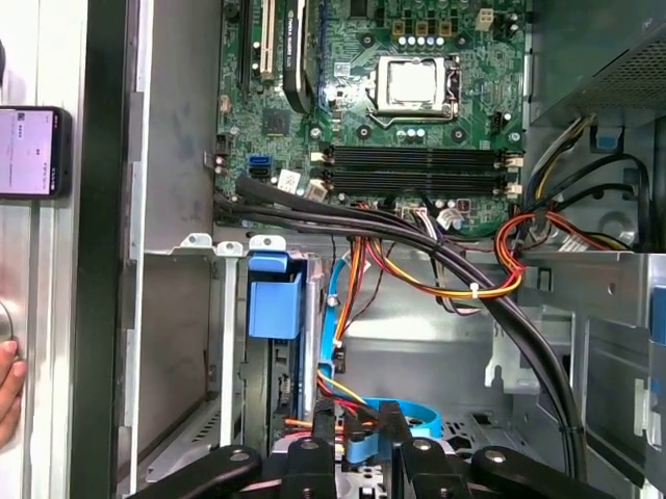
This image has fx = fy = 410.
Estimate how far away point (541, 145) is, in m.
0.331
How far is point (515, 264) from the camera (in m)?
0.275
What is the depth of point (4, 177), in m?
0.354
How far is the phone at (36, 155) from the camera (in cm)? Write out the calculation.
Real size ≈ 8.0 cm
Edges: (36, 106), (36, 199)
Apparent size = 199 − 106 = 93 px
Distance = focal length × real size ÷ apparent size = 410 × 8.0 ÷ 93 = 35.3 cm
